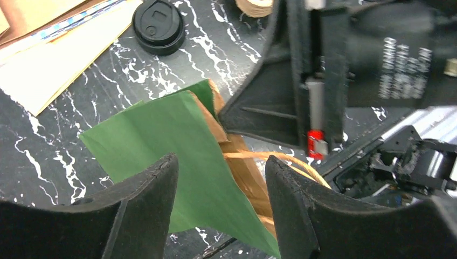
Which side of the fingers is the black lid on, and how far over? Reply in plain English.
The left-right offset of the black lid with respect to the end effector is 10.7 centimeters left.
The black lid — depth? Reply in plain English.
The black lid lies at roughly 38.0 centimeters from the camera.
